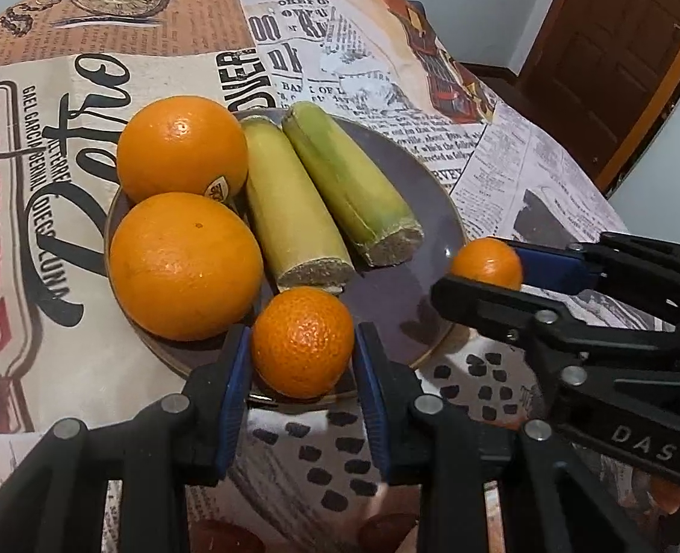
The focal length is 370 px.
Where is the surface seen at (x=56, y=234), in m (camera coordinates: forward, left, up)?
(0.158, 0.154, 0.019)

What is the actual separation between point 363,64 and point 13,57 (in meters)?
0.37

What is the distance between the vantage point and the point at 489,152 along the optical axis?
29.7 cm

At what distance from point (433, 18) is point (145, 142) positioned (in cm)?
174.4

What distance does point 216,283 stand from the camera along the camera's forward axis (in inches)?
5.06

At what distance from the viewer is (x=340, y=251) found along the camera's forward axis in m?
0.16

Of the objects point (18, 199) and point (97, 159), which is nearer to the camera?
point (18, 199)

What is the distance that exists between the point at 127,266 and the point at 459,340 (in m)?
0.16

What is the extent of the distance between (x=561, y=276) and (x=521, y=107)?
6.765 ft

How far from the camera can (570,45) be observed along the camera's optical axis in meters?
1.41

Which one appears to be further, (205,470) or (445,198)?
(445,198)

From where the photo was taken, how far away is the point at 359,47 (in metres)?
0.34

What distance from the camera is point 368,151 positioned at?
236 mm

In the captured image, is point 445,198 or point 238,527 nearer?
point 238,527

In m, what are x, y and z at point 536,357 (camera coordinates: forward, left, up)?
(0.098, -0.059, -0.025)

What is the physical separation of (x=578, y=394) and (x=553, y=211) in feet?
0.83

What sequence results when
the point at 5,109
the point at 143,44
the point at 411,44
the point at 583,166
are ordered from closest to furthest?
the point at 5,109
the point at 143,44
the point at 411,44
the point at 583,166

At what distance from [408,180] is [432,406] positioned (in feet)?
0.57

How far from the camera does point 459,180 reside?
0.27 metres

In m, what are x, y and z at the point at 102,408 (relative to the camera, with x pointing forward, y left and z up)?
(0.127, 0.099, -0.059)

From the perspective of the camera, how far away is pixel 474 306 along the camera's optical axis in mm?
129

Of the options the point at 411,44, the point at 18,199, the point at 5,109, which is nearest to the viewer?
the point at 18,199

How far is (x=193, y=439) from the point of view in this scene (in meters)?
0.07
